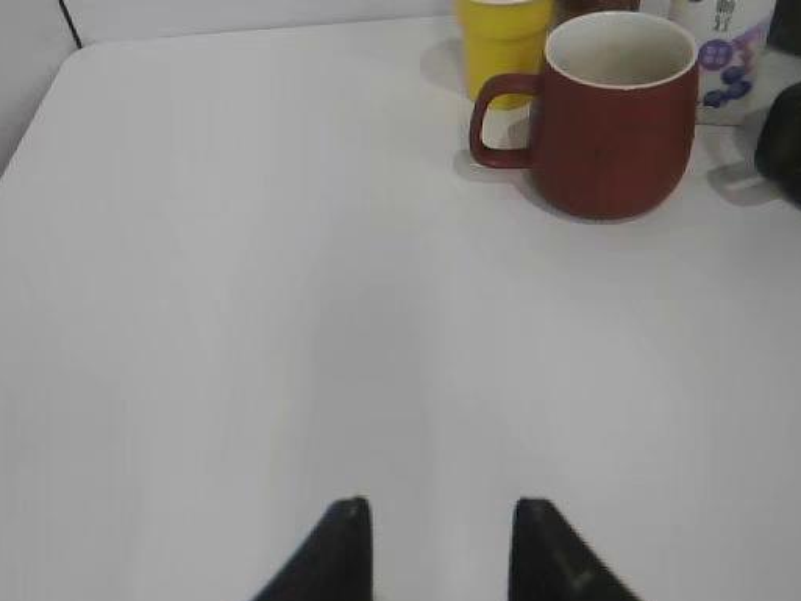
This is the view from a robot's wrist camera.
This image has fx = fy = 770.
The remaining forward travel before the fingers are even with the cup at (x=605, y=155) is 0.296 meters.
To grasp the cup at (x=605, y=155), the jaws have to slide right.
